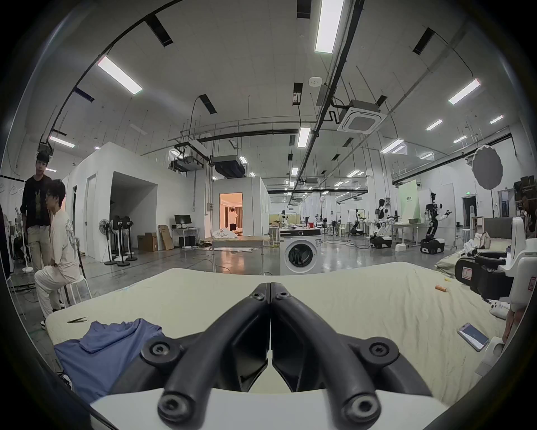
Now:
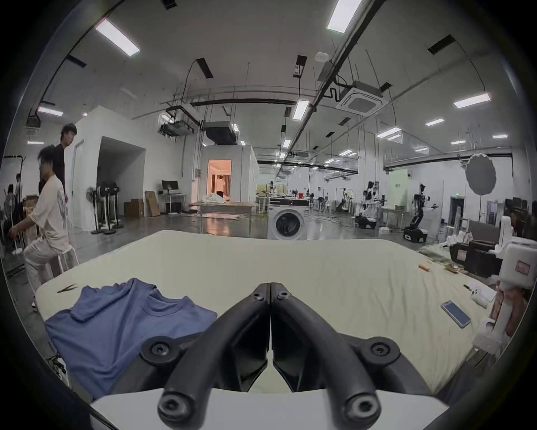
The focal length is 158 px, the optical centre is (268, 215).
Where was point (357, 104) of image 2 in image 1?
[357, 123]
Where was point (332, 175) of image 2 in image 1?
[343, 197]
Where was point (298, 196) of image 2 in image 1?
[309, 225]
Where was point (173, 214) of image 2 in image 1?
[187, 248]
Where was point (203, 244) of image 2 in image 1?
[211, 281]
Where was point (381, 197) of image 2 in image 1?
[394, 213]
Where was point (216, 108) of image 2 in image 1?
[223, 143]
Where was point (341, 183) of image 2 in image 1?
[353, 204]
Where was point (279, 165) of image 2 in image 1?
[290, 194]
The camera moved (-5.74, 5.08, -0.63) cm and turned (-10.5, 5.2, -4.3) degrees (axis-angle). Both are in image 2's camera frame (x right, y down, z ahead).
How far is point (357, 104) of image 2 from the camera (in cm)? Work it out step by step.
In image 1: (357, 123)
Lens distortion: too large to triangulate
Depth by eye ≈ 285.5 cm
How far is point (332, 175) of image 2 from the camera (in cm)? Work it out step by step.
In image 1: (343, 197)
Lens distortion: small
Without the rotation = (343, 197) rotated by (10.5, -5.2, 4.3) degrees = (331, 173)
Parallax in y = 173 - 175 = -2 px, too small to triangulate
Depth by eye ≈ 829.5 cm
